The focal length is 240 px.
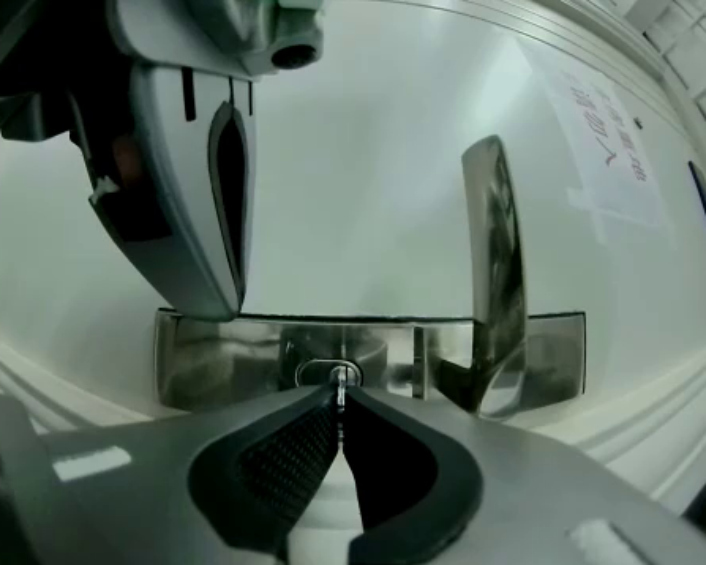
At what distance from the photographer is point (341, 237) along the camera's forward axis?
6.20 inches

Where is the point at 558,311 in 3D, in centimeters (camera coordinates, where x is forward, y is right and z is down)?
(15.4, 16.2, 2.5)

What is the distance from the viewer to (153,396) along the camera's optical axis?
0.132 metres

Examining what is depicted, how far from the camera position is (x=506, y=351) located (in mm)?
83

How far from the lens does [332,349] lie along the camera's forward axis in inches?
5.35

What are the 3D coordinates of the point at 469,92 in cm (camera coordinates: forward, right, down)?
(18.3, 11.8, -18.9)

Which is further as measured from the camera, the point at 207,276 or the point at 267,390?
the point at 267,390

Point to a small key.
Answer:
[341, 387]

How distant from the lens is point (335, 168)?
16.5 centimetres

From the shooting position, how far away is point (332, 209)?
6.31 inches

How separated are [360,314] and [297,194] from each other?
0.095 meters

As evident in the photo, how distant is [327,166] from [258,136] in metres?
0.067

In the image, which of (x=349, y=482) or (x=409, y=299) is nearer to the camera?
(x=349, y=482)

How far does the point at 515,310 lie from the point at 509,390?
0.113 ft

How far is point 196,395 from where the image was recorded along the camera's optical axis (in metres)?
0.132

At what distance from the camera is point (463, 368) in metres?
0.106

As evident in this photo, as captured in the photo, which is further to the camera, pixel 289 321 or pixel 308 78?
pixel 308 78

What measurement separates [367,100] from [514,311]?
0.202 meters
